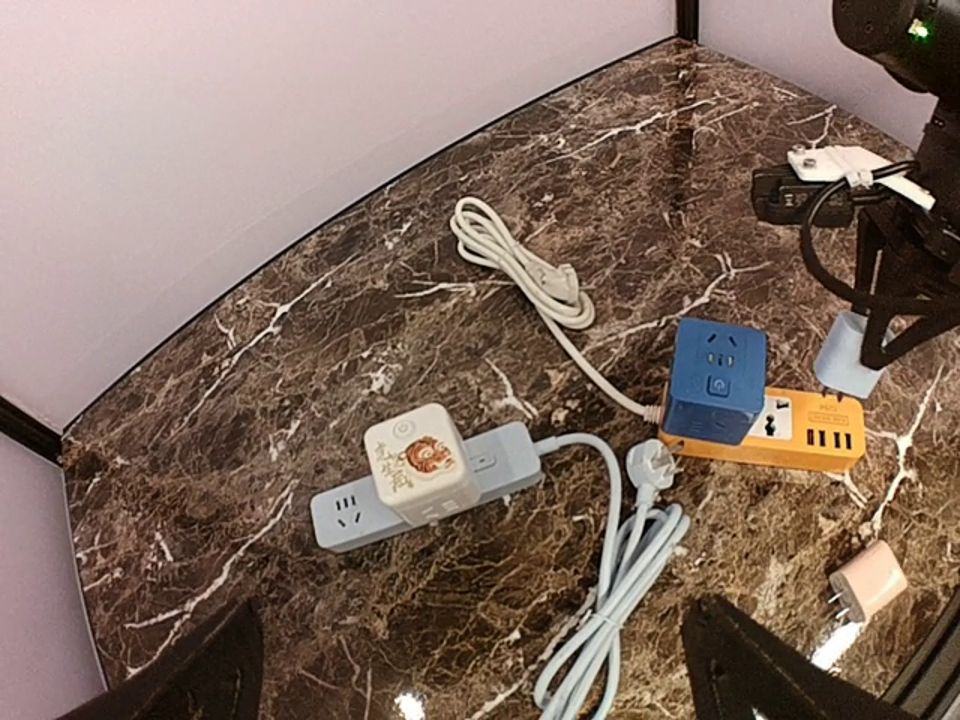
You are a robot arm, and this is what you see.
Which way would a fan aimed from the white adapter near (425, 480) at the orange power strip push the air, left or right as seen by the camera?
right
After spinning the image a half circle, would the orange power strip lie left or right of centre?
left
